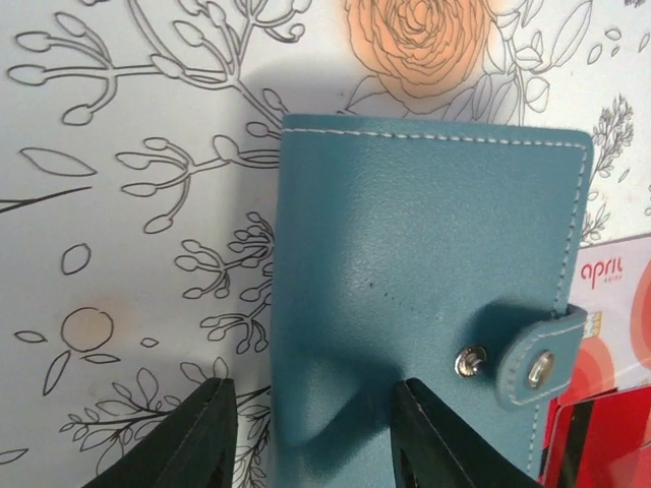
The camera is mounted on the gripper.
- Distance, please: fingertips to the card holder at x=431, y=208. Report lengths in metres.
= 0.048
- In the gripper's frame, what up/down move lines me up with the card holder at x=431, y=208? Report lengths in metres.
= 0.042 up
